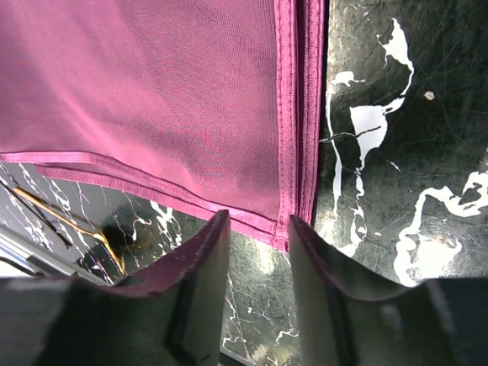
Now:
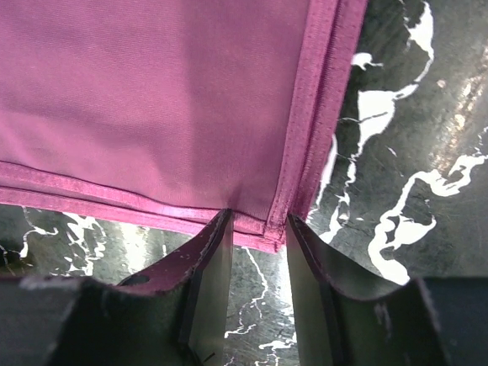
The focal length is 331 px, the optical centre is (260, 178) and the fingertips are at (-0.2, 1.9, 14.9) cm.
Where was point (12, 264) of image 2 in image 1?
[129, 245]
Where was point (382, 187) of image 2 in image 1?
[393, 202]
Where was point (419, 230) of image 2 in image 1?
[444, 253]
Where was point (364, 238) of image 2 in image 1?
[387, 255]
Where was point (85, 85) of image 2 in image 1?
[143, 103]
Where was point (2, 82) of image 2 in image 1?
[99, 101]
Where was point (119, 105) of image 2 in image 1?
[164, 118]
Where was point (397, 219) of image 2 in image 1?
[417, 237]
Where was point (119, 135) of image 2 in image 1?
[166, 141]
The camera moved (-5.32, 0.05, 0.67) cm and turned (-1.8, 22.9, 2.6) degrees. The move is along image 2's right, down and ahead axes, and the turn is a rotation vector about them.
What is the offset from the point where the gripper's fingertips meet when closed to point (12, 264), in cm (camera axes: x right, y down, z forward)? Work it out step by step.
Same point in image 1: (129, 245)
Lens distortion: small
Without the rotation = (129, 245) rotated by (1.8, -22.9, -2.6) degrees = (-59, 264)
Disparity in x = -59 - 12 = -71 px
Pixels from centre = -59 - 260 = -319 px
Depth = (focal length * move right - pixels from centre * move ahead) / disparity = (331 * (-5.32) - (-319) * 0.67) / (-71) = (-1760.92 - (-213.73)) / (-71) = -1547.19 / (-71) = 21.8 cm
Right of the camera: about -16.6 cm
Down from the camera: about 5.8 cm
From the fingertips = (right, down, depth) - fingertips = (-16.6, 5.8, 21.8) - (-0.2, 1.9, 14.9) = (-16.4, 3.9, 6.9) cm
Would closing now pinch that exact spot? no
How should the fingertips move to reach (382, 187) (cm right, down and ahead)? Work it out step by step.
Same point in image 1: (393, 202)
Lens distortion: small
Without the rotation = (393, 202) rotated by (1.8, -22.9, -2.6) degrees = (255, 187)
Disparity in x = 255 - 382 = -127 px
Pixels from centre = 255 - 260 = -5 px
Depth = (focal length * move right - pixels from centre * move ahead) / disparity = (331 * (-5.32) - (-5) * 0.67) / (-127) = (-1760.92 - (-3.35)) / (-127) = -1757.57 / (-127) = 13.8 cm
Right of the camera = (x - centre x) * depth / focal length = (382 - 260) * 13.8 / 331 = 5.1 cm
Down from the camera = (y - centre y) * depth / focal length = (187 - 178) * 13.8 / 331 = 0.4 cm
From the fingertips = (right, down, depth) - fingertips = (5.1, 0.4, 13.8) - (-0.2, 1.9, 14.9) = (5.3, -1.5, -1.1) cm
Would closing now pinch that exact spot? no
